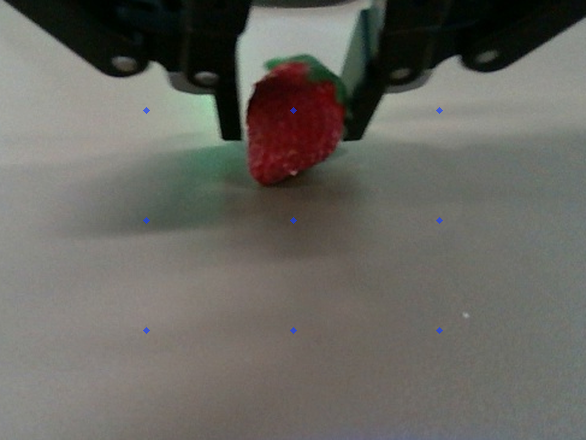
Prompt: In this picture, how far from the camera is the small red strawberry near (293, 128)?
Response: About 130 mm.

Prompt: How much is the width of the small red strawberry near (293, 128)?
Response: About 29 mm.

